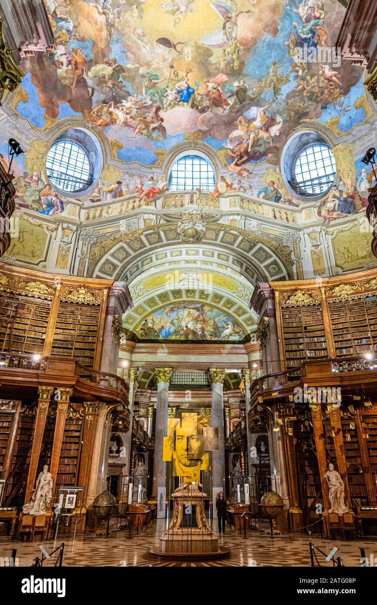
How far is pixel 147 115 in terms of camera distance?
56.7ft

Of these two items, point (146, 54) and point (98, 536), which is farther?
point (146, 54)

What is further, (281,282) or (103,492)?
(281,282)

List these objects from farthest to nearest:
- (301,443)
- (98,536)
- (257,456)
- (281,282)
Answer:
(257,456) → (281,282) → (301,443) → (98,536)

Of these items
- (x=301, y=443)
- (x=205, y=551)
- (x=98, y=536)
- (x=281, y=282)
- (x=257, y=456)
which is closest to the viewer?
(x=205, y=551)

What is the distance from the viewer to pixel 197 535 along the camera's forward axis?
732 centimetres

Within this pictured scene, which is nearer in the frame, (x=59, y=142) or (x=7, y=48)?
(x=7, y=48)

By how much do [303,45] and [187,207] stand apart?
7.80 m

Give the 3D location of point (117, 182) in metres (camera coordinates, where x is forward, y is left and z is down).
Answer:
(17.52, 3.22, -5.40)

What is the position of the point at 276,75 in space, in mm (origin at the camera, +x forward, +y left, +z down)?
(16364, -3684, -9530)

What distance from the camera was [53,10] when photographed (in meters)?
14.4

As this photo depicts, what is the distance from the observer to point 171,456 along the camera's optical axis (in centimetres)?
761

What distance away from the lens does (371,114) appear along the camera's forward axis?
47.5 ft

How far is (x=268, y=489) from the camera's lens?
63.0 ft

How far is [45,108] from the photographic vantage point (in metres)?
15.5

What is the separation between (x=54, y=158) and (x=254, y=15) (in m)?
10.1

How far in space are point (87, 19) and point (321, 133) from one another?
408 inches

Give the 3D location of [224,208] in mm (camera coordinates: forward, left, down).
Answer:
(17799, -1635, -4308)

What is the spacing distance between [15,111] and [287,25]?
11188 millimetres

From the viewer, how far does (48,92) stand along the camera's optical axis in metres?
15.3

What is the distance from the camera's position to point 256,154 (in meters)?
17.5

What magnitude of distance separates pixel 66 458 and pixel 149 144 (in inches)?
533

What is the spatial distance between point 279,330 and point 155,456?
1005 centimetres
